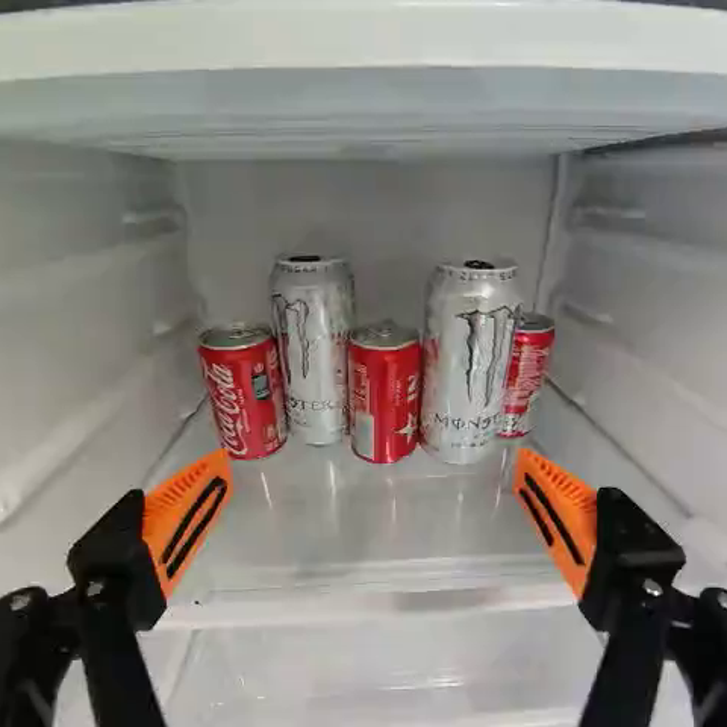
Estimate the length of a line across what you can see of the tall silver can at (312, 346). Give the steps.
True span ≈ 15.6 cm
Opposite edges: (312, 255), (312, 444)
Span in pixels = 444 - 255 = 189 px
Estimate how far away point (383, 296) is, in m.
0.386
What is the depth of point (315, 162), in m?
0.334
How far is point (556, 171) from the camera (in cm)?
33.9
